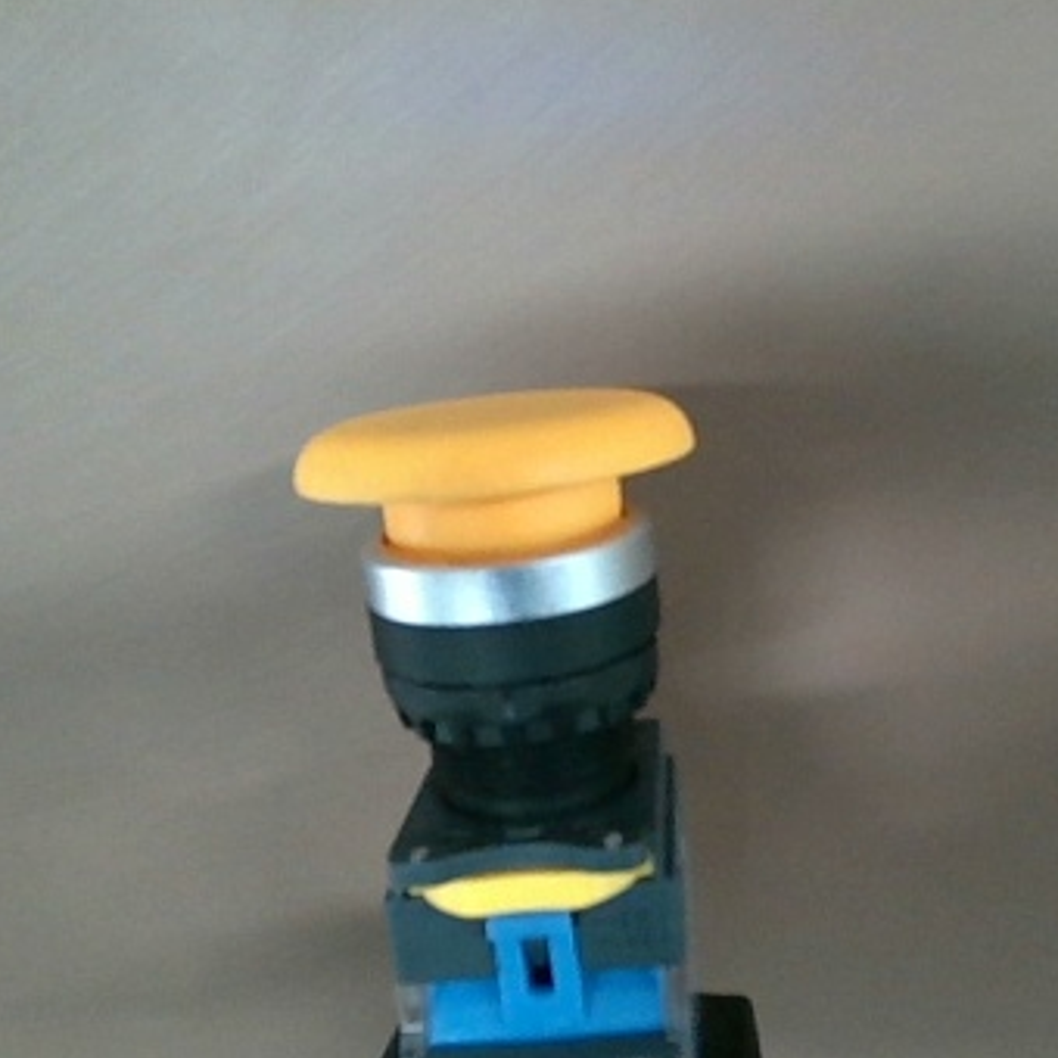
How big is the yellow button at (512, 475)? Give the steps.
True size ≈ 3.3 cm
Edges: (301, 492), (664, 464)
Size in pixels = √((664 − 301)² + (492 − 464)²) = 364 px
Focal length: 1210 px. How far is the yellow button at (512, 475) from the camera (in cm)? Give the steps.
Distance = focal length × true size ÷ size in pixels = 1210 × 3.3 ÷ 364 = 11.0 cm
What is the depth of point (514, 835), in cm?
11.1
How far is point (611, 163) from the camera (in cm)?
14.3
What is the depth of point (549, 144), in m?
0.14
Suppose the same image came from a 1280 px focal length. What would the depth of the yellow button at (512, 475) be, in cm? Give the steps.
Distance = focal length × true size ÷ size in pixels = 1280 × 3.3 ÷ 364 = 11.6 cm
